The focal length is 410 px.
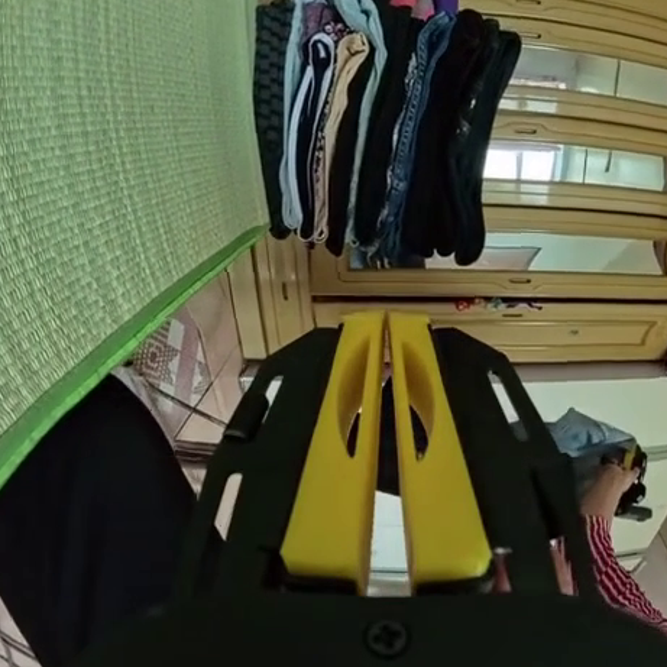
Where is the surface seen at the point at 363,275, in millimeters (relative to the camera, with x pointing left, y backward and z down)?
(-113, -1534, -221)

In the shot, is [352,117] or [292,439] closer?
[292,439]

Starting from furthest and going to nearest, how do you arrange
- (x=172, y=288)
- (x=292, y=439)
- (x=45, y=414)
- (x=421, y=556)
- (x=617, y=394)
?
(x=617, y=394) → (x=172, y=288) → (x=45, y=414) → (x=292, y=439) → (x=421, y=556)

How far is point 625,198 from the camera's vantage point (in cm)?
124.7

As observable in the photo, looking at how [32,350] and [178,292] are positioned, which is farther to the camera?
[178,292]

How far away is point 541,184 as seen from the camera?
1.29 metres

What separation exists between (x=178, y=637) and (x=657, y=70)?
1830 mm

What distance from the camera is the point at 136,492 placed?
26.5 centimetres

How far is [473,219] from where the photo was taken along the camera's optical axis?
0.61 m

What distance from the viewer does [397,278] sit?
1.52m

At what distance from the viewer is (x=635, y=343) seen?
1.44 metres

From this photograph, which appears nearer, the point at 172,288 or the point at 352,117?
the point at 172,288

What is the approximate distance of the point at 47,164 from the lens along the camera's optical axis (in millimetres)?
215

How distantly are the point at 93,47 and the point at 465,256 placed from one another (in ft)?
1.98

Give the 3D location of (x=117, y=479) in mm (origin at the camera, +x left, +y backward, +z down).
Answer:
(155, -258, 101)

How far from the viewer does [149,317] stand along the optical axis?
331 millimetres

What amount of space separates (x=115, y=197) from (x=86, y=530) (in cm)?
23.9

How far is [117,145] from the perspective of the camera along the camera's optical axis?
0.28m

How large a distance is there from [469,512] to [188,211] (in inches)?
16.41

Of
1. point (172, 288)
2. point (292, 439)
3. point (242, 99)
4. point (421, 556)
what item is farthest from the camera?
point (242, 99)

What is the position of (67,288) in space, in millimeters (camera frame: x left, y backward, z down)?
(178, -241, -29)

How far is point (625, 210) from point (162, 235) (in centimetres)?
161.4

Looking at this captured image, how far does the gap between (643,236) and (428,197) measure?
1275 millimetres
